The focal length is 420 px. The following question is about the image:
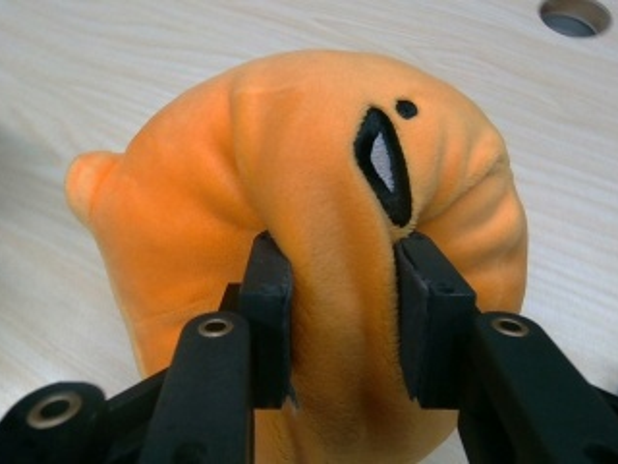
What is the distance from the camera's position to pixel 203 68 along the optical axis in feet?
0.976

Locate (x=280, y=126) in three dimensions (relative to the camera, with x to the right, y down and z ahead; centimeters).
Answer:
(-0.6, -2.3, 9.2)

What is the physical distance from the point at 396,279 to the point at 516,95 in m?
0.242

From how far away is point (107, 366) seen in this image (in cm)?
20.5

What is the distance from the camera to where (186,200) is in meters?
0.113

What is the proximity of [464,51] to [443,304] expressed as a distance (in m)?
0.277

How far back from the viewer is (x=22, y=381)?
20.3cm

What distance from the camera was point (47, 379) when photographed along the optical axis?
0.203 m

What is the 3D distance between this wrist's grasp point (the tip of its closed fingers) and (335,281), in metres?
0.024

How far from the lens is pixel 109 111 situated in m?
0.282

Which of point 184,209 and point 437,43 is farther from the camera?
point 437,43

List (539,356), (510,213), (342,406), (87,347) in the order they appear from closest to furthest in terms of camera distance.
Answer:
(539,356) → (342,406) → (510,213) → (87,347)

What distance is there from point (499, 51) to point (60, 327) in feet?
1.071

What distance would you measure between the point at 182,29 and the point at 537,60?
258 millimetres

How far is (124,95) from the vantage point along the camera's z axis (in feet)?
0.945

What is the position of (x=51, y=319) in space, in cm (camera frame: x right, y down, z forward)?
(-13.6, 4.6, 21.7)

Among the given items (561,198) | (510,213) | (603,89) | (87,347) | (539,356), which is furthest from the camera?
(603,89)

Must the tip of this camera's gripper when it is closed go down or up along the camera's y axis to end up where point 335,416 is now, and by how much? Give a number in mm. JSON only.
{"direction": "down", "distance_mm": 35}

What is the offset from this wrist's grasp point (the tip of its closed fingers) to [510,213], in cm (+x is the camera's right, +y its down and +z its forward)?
(4.7, -1.1, 0.1)

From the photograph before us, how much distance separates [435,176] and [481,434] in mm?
54

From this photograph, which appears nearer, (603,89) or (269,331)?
(269,331)

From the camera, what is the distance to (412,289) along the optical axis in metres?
0.081

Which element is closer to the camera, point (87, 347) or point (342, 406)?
point (342, 406)

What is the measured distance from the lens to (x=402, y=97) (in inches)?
3.81

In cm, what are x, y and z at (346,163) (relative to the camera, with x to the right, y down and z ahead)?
(0.8, -1.4, 8.8)

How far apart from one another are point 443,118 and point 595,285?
0.172 meters

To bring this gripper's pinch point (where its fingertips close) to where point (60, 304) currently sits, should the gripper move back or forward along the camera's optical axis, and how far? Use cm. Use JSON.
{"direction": "forward", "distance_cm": 10.9}
